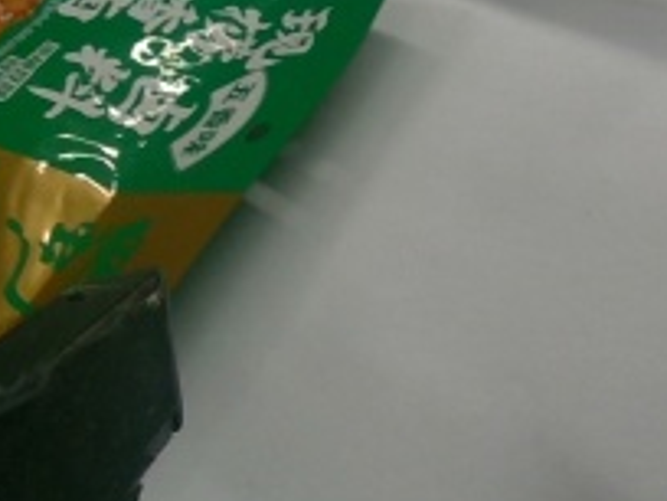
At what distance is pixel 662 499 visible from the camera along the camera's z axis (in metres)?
0.137

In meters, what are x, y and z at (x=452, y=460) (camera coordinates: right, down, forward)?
(0.026, 0.046, 0.153)

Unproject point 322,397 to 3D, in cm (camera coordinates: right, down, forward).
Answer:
(-0.2, 3.4, 16.9)

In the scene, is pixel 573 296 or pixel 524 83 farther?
pixel 524 83

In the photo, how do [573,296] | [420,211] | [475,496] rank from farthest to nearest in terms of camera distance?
1. [420,211]
2. [573,296]
3. [475,496]

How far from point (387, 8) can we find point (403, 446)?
0.163 m

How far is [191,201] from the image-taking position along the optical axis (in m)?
0.187

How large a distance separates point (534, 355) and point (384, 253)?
0.049 meters

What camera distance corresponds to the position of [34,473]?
0.067m

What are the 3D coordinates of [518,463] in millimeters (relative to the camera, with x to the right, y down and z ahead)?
(40, 46, 149)

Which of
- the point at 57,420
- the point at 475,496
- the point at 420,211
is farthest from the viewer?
the point at 420,211

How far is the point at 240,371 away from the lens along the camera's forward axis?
0.178 meters

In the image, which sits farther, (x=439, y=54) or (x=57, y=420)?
(x=439, y=54)

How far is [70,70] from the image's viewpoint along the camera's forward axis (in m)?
0.239

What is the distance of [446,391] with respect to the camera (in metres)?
0.162

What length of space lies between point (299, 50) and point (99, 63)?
0.065 meters

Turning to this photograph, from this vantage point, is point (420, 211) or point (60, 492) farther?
point (420, 211)

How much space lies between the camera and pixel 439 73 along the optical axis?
0.746 feet

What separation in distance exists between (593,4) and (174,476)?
0.195 metres

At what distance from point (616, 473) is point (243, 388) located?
0.087 meters

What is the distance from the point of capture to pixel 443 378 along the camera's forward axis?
16.4cm

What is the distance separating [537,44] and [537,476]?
0.144 meters

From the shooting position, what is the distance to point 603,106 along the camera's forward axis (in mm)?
204
